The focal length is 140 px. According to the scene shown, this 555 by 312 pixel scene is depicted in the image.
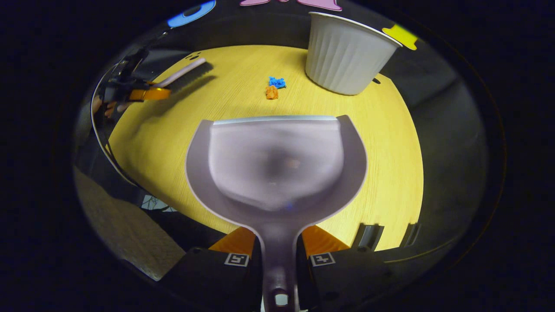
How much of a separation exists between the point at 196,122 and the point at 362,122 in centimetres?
36.3

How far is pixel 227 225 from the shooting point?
18.5cm

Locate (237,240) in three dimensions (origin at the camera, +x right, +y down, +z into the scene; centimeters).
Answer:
(-3.4, 7.7, 9.4)

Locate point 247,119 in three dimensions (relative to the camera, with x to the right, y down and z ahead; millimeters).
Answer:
(-43, -62, 180)

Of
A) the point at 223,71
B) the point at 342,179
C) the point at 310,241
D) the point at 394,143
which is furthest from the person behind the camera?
the point at 223,71

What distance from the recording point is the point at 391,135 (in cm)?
24.3

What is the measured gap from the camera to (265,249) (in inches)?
3.44

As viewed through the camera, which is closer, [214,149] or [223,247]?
[223,247]

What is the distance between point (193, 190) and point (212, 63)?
21.39 inches

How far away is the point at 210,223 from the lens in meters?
0.185

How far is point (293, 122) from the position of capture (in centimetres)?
17.6

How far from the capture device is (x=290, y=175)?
168 mm

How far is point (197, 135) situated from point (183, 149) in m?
0.114

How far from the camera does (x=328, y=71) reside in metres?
0.229

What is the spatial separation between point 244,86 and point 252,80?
3.6 centimetres

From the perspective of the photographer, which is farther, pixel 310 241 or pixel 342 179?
pixel 342 179

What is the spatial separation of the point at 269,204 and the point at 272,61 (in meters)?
0.470

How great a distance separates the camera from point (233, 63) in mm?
352

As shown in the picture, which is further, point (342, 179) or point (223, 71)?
point (223, 71)

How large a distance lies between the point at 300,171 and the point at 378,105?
1.070 feet

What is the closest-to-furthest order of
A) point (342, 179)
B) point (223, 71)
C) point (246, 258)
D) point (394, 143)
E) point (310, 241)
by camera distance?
1. point (246, 258)
2. point (310, 241)
3. point (342, 179)
4. point (394, 143)
5. point (223, 71)

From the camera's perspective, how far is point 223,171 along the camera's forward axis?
6.70 inches

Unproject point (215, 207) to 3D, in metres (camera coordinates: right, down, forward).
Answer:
(-0.063, 0.055, 0.120)
